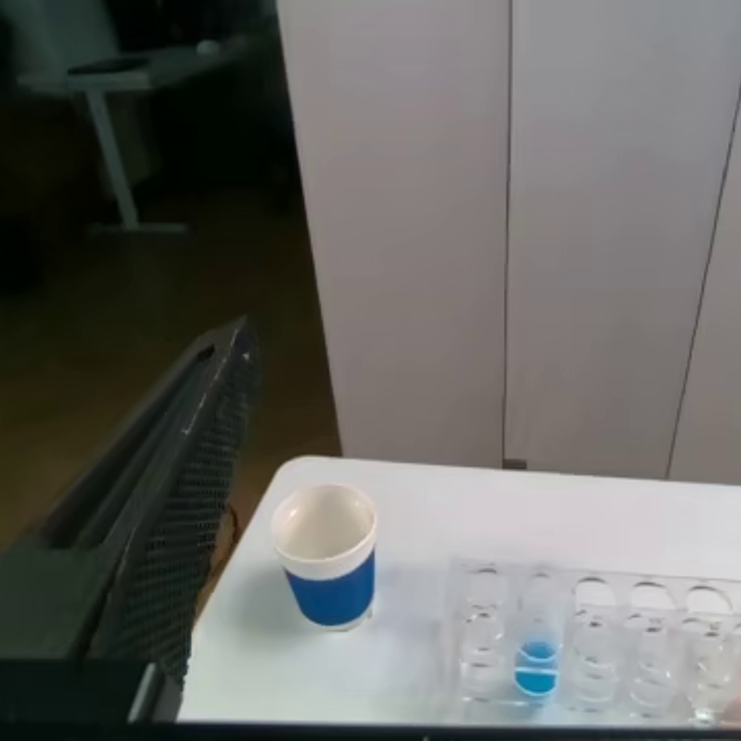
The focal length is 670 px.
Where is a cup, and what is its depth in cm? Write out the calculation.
Position in the image: (326, 517)
Opposite edges: (324, 484), (324, 628)
Span in the image = 628 - 484 = 144 px
Physical span: about 10.8 cm
Depth = focal length * physical span / span in the image = 670 * 10.8 / 144 = 50.3 cm
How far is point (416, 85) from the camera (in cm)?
111.2
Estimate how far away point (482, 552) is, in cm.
57.0
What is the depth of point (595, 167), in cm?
122.4
